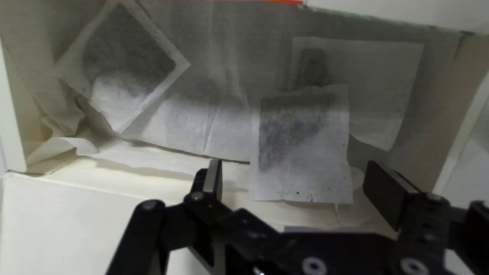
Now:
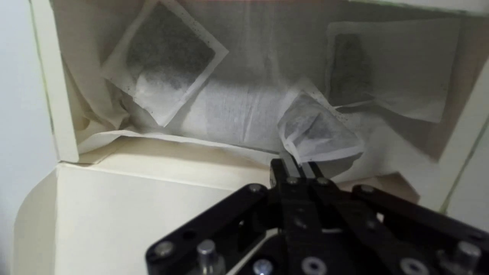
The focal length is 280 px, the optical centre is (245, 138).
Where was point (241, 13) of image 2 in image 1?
[203, 23]
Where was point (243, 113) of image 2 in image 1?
[203, 125]
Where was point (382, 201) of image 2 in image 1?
on the gripper
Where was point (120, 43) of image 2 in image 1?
[76, 45]
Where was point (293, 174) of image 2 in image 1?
on the gripper
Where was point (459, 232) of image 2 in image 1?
on the gripper
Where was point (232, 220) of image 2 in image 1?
on the gripper
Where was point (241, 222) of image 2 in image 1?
on the gripper
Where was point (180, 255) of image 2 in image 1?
on the gripper
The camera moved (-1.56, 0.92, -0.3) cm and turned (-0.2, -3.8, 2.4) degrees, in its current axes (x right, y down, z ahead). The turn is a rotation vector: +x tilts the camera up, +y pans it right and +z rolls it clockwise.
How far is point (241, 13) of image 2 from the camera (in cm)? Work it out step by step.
Same point in image 1: (203, 23)
Lens distortion: small
Without the rotation = (203, 23) rotated by (0.2, 3.8, -2.4) degrees = (217, 24)
Disparity in x = 217 - 241 = -24 px
Pixels from centre = 217 - 245 = -28 px
Depth = (focal length × move right - pixels from centre × move ahead) / disparity = (280 × (-1.56) - (-28) × (-0.3)) / (-24) = (-436.8 - 8.4) / (-24) = -445.2 / (-24) = 18.6 cm
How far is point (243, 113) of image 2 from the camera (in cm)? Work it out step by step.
Same point in image 1: (203, 125)
Lens distortion: small
Without the rotation = (203, 125) rotated by (0.2, 3.8, -2.4) degrees = (221, 125)
Disparity in x = 221 - 243 = -22 px
Pixels from centre = 221 - 245 = -24 px
Depth = (focal length × move right - pixels from centre × move ahead) / disparity = (280 × (-1.56) - (-24) × (-0.3)) / (-22) = (-436.8 - 7.2) / (-22) = -444 / (-22) = 20.2 cm
